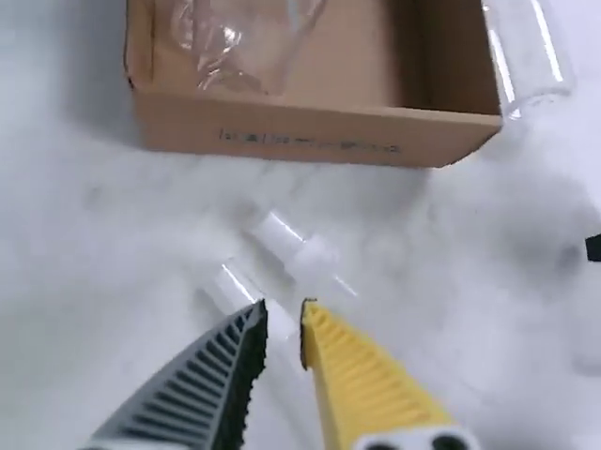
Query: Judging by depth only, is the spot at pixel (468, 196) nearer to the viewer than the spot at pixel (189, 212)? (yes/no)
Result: no
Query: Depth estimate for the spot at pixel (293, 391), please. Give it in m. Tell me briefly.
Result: 0.203 meters.
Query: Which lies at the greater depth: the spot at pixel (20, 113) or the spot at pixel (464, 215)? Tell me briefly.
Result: The spot at pixel (464, 215) is further away.
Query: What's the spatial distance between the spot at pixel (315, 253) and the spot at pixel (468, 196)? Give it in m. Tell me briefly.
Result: Roughly 0.101 meters.
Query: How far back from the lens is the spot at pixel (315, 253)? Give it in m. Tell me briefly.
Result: Maybe 0.225 meters.
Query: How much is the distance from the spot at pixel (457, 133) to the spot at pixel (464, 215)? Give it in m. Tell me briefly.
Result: That's roughly 0.054 meters.
